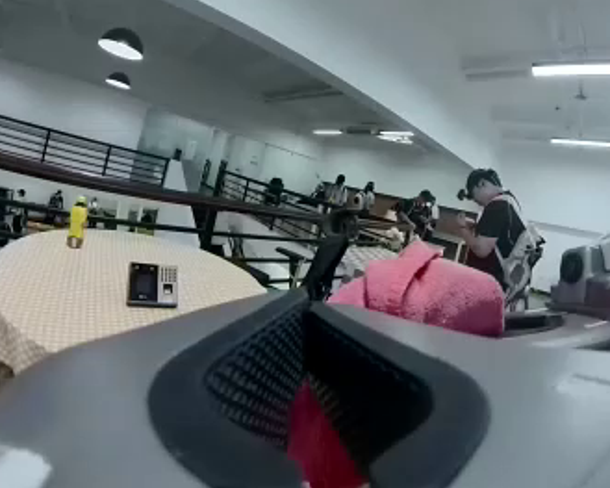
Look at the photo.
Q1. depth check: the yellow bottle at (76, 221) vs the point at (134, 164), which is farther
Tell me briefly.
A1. That would be the point at (134, 164).

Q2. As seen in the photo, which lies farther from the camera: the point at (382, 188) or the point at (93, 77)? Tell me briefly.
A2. The point at (382, 188) is the more distant one.

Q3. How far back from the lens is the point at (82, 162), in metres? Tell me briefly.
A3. Roughly 6.07 meters from the viewpoint.

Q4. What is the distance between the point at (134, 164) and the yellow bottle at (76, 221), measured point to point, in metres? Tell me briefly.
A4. Around 7.37 meters.

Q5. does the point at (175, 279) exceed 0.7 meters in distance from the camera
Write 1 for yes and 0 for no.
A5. 1

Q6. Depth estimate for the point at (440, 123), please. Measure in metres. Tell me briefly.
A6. Around 3.64 meters.

